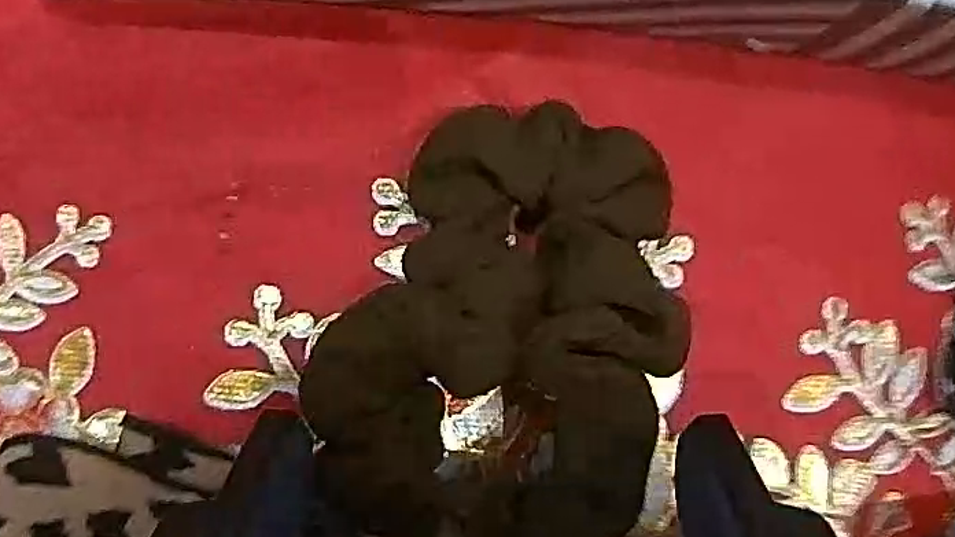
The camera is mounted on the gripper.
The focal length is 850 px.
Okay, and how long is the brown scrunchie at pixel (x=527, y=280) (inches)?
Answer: 2.6in
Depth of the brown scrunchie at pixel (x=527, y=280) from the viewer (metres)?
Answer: 0.128m
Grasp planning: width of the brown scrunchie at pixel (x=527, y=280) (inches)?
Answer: 1.7in
